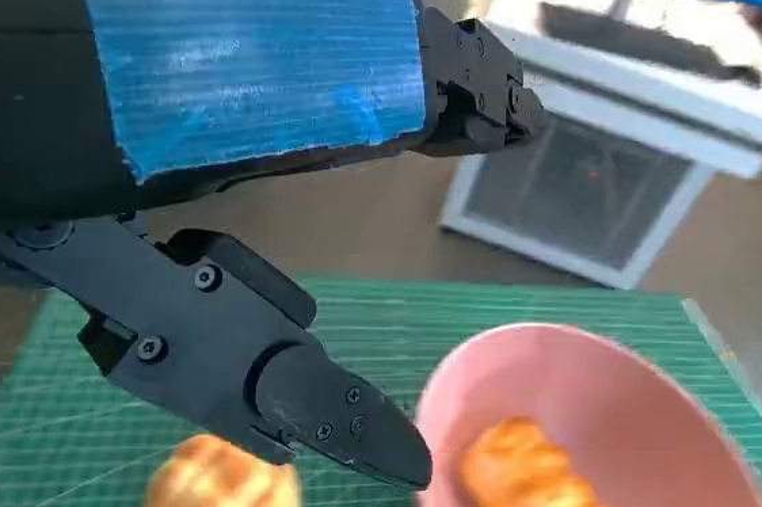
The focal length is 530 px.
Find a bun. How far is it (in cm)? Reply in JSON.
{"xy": [220, 494], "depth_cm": 26.1}
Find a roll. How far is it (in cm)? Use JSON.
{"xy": [541, 491], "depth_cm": 30.4}
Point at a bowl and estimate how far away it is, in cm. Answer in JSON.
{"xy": [670, 433], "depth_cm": 33.6}
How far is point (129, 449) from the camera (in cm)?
31.2
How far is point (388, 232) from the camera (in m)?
1.612
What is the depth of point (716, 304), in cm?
178.0
